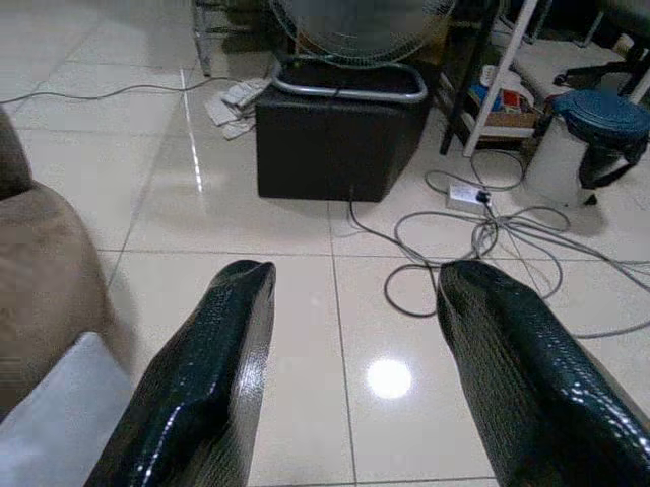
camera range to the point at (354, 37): 94.7 centimetres
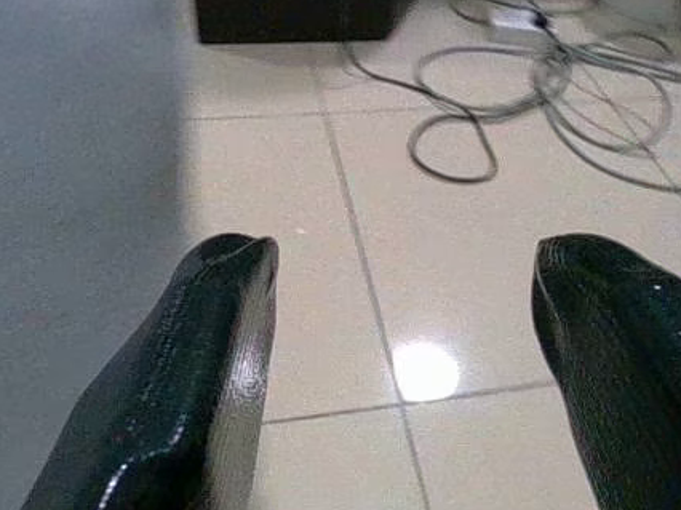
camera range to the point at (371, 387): 77.7 centimetres
